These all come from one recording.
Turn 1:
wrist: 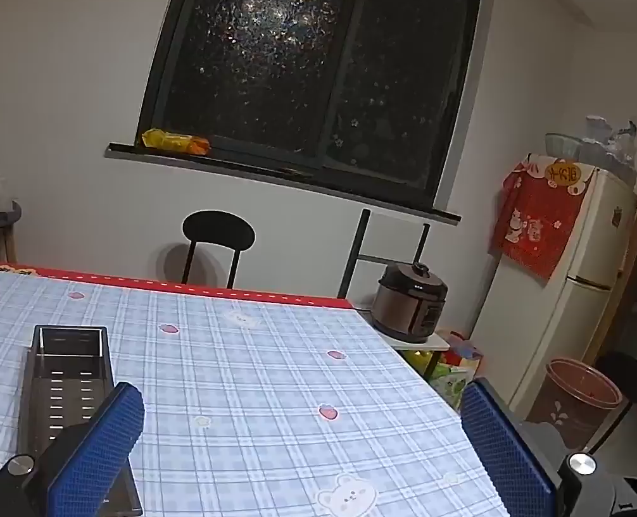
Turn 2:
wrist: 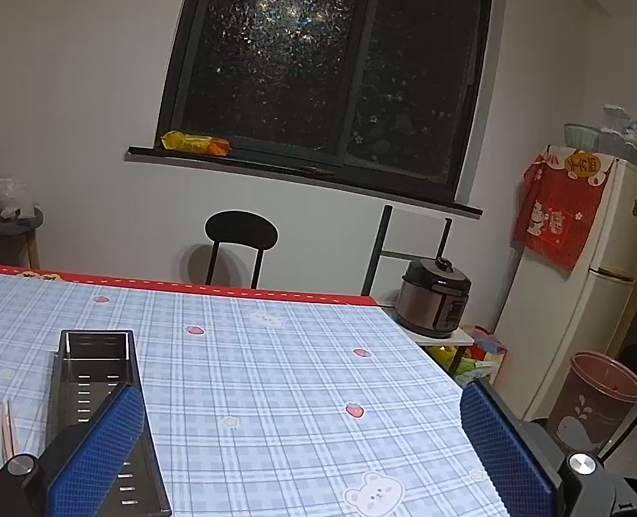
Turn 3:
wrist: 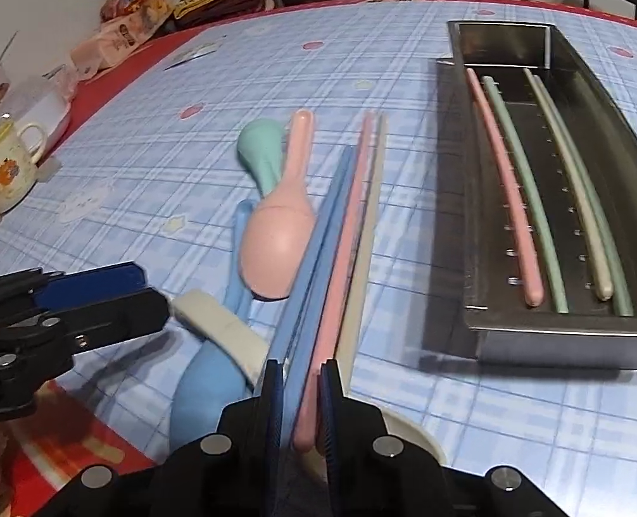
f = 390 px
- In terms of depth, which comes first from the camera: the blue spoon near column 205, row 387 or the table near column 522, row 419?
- The table
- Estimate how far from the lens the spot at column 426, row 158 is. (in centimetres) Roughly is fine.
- About 22 cm
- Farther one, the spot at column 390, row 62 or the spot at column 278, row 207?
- The spot at column 390, row 62
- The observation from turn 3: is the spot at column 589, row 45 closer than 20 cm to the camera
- No
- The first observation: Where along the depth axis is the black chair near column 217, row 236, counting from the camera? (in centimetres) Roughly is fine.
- About 127 cm
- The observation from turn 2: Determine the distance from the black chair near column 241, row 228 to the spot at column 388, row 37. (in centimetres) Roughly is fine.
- About 109 cm
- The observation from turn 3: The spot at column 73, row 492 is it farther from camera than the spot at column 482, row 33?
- No
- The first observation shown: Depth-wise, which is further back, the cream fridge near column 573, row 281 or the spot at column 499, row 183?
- The spot at column 499, row 183
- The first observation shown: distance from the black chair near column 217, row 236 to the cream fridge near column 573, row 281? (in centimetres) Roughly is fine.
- About 148 cm
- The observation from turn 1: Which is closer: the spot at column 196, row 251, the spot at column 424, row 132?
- The spot at column 196, row 251
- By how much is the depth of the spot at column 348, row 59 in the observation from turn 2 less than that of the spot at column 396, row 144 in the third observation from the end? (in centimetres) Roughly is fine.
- 27 cm
